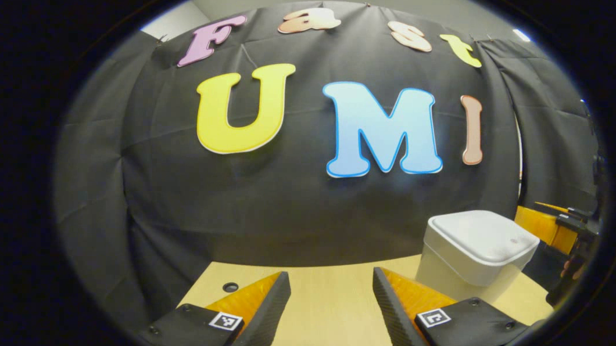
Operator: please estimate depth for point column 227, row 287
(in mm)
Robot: 460 millimetres.
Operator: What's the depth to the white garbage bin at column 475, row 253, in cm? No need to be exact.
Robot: 16 centimetres.
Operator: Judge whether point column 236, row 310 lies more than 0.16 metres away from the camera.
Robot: No.
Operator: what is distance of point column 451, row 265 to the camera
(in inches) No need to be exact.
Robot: 8 inches.
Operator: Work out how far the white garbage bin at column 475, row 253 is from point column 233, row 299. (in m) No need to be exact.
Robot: 0.30 metres.
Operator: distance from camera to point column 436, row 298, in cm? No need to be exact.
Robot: 6 centimetres.
